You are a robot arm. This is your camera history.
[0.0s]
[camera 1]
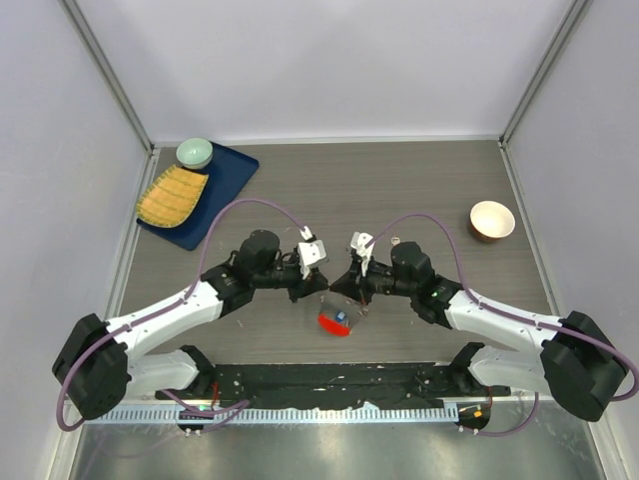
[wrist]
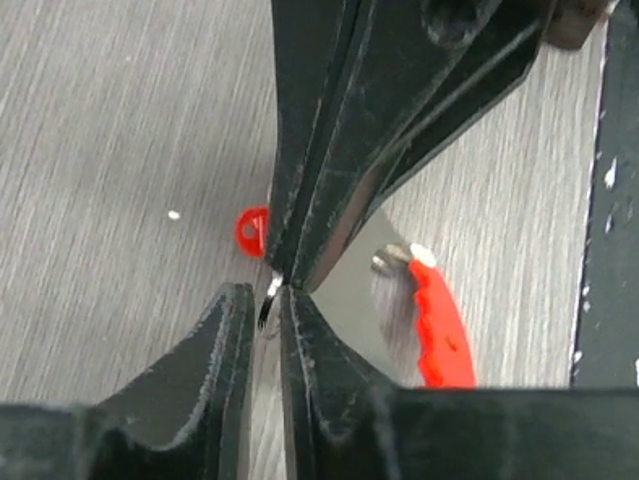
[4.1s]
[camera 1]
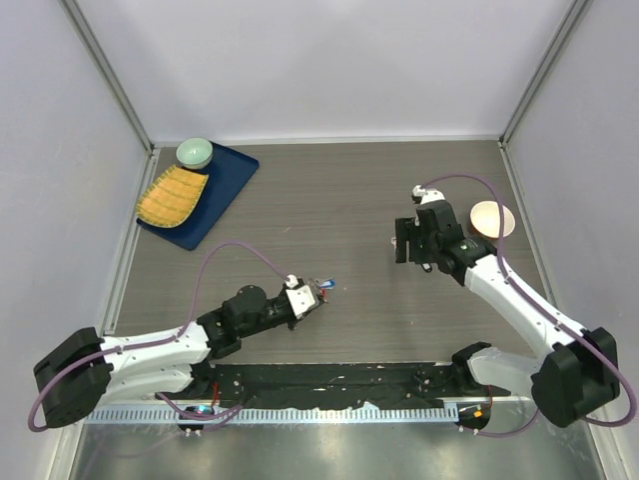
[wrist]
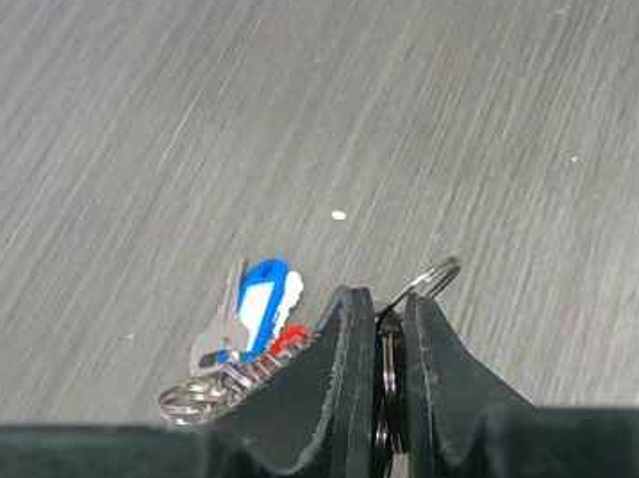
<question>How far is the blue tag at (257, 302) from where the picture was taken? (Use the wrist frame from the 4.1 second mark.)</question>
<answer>11.0 inches</answer>
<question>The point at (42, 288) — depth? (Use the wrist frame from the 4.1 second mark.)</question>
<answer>12.4 inches</answer>
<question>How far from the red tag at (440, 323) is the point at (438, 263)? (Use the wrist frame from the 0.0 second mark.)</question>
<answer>1.2 inches</answer>
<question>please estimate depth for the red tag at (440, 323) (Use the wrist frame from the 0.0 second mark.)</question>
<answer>11.0 inches</answer>
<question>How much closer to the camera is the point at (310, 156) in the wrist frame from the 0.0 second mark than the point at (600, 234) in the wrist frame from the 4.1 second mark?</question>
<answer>4.7 inches</answer>
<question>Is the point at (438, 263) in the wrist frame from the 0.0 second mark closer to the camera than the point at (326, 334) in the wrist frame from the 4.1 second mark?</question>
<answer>no</answer>
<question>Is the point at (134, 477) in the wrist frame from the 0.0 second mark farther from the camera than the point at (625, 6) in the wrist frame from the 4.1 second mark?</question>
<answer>no</answer>
